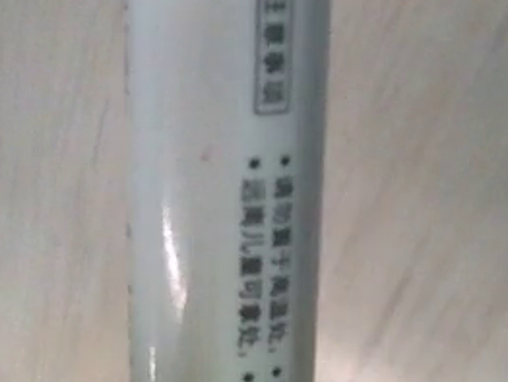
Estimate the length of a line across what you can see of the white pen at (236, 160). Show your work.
Actual size ~ 1.5 cm
Edges: (132, 160), (320, 160)
Apparent size = 320 - 132 = 188 px
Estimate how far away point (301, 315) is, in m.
0.062
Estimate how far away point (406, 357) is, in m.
0.144
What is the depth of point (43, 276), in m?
0.210
